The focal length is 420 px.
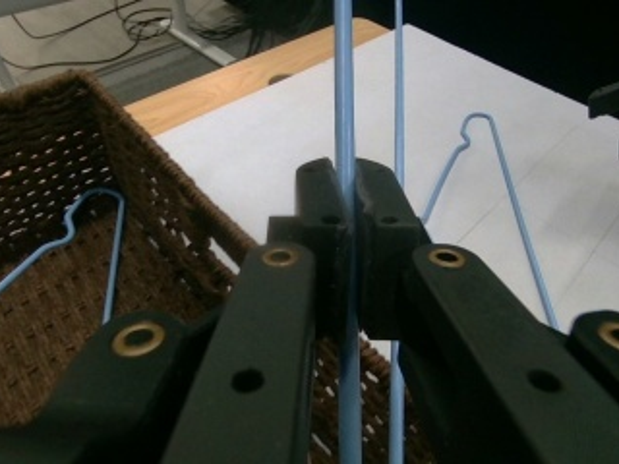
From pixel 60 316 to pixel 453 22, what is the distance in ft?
2.722

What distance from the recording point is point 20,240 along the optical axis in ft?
1.094

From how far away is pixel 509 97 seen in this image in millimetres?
544

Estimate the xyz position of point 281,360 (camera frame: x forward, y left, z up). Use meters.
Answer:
(0.056, 0.004, -0.017)

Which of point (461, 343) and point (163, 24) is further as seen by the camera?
point (163, 24)

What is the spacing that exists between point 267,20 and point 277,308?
2.097 m

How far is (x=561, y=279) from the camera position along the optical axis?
1.172 ft

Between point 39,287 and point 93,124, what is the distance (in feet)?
0.423

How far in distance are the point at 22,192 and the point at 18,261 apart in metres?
0.054

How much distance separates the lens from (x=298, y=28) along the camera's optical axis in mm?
1736

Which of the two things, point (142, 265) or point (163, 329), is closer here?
point (163, 329)

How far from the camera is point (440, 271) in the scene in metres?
0.076

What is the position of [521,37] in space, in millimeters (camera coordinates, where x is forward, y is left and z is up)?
(748, -381, 350)

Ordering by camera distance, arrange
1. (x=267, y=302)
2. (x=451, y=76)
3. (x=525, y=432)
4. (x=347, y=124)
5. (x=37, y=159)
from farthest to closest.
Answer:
1. (x=451, y=76)
2. (x=37, y=159)
3. (x=347, y=124)
4. (x=267, y=302)
5. (x=525, y=432)

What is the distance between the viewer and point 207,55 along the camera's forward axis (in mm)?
1804

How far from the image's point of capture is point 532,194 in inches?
16.73

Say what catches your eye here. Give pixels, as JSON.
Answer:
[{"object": "hanger", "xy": [70, 225]}]

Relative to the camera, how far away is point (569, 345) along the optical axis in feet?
0.210
